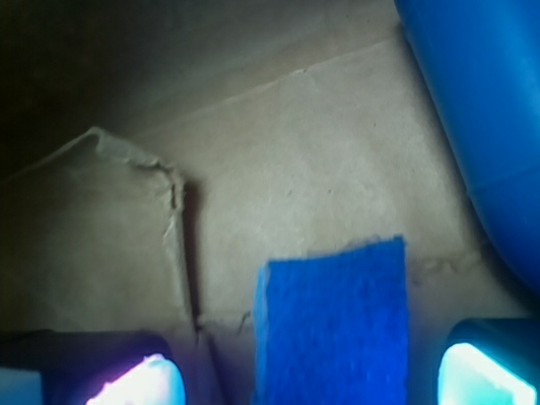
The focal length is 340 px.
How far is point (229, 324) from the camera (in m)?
0.087
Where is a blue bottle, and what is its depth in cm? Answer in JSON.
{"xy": [539, 139], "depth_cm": 5.6}
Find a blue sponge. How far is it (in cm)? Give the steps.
Pixel: (329, 358)
Opposite edges: (256, 355), (408, 355)
Span in pixels = 408 - 256 = 152 px
Actual span ~ 2.9 cm
Depth = focal length * actual span / span in pixels = 340 * 2.9 / 152 = 6.5 cm
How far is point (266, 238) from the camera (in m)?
0.088
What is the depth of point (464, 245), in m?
0.082
